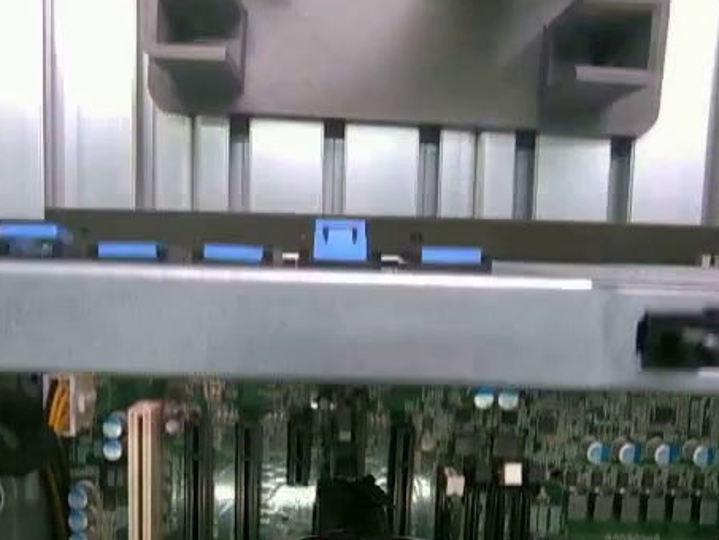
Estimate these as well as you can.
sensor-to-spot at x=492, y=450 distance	247 millimetres.
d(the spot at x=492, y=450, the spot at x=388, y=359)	169 millimetres.
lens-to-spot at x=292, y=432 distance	247 millimetres.
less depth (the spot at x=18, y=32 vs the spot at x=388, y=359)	The spot at x=388, y=359.
